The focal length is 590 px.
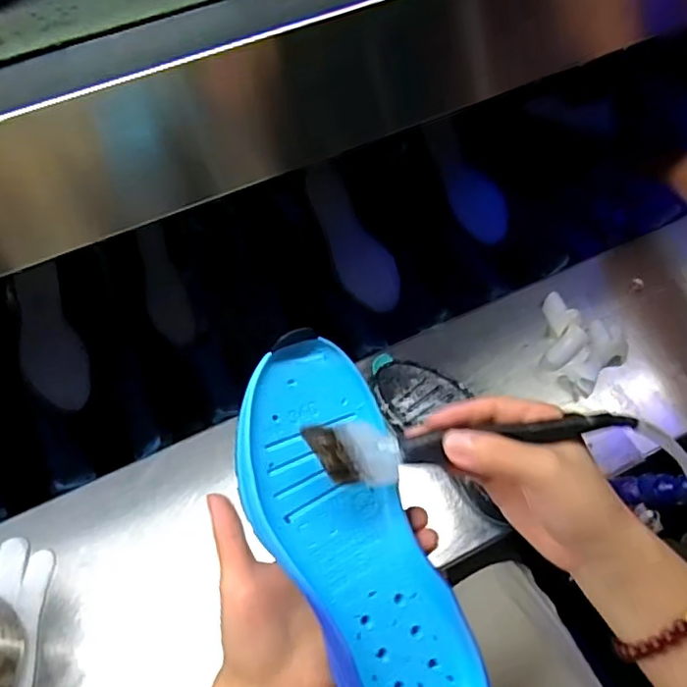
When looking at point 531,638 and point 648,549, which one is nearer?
point 648,549

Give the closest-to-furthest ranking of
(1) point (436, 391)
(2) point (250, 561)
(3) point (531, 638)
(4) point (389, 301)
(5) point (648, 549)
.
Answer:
1. (5) point (648, 549)
2. (2) point (250, 561)
3. (3) point (531, 638)
4. (1) point (436, 391)
5. (4) point (389, 301)

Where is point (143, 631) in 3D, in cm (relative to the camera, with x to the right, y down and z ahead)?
(-19.6, 28.3, 58.4)

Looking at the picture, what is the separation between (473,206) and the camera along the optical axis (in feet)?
2.841

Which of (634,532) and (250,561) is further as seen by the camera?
(250,561)

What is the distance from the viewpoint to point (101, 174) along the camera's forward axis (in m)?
0.805

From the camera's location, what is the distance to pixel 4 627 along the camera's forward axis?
1.668ft

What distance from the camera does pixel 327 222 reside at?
2.583ft

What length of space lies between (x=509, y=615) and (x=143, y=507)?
14.68 inches

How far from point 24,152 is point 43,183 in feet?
0.138

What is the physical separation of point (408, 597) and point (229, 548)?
0.344 feet

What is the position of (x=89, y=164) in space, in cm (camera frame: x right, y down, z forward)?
(-33.7, -23.8, 79.0)

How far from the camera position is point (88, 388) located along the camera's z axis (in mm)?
717

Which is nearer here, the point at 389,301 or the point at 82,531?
the point at 82,531

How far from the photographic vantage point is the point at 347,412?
0.356 m

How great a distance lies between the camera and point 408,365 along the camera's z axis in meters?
0.662

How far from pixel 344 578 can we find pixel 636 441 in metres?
0.438

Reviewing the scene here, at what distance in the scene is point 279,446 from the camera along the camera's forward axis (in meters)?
0.340

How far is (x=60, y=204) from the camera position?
791 mm

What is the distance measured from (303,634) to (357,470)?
101mm

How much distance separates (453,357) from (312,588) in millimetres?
433

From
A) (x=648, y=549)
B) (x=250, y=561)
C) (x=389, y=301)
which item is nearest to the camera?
(x=648, y=549)

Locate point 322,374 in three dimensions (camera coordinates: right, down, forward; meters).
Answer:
(-0.013, 0.018, 0.353)
